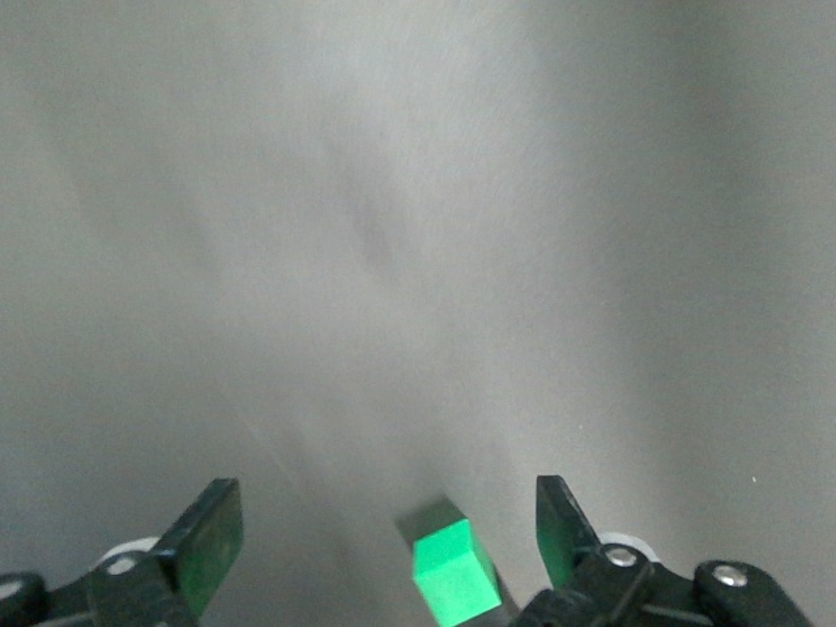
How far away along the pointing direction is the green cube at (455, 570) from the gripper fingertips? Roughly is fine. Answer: about 10 cm
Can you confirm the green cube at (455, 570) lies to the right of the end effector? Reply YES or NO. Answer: YES
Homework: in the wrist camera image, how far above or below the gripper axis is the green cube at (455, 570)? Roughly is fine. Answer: down 8 cm
